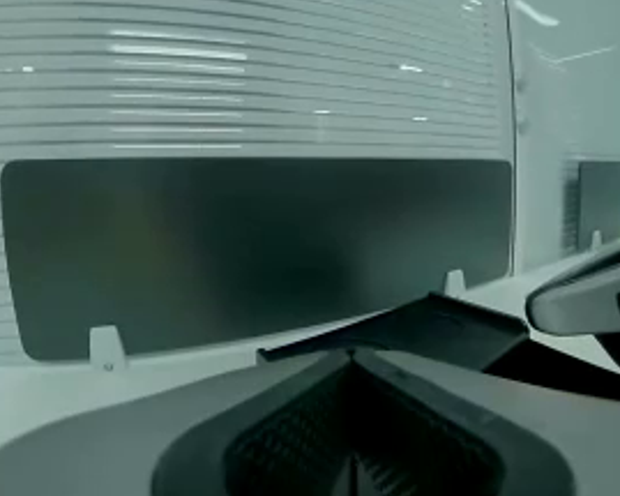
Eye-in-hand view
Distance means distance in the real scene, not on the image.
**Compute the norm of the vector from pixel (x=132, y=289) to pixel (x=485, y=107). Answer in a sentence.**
I'd say 0.680 m.

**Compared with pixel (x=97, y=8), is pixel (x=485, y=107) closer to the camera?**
no

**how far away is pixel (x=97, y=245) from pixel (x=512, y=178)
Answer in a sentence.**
That's roughly 0.741 m.

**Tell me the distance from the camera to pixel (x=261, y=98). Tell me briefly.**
0.452 m.

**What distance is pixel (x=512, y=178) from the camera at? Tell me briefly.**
Estimated at 0.652 m.

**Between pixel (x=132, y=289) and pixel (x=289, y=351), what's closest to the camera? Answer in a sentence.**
The closer one is pixel (x=289, y=351).

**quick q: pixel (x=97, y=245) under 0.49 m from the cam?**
yes

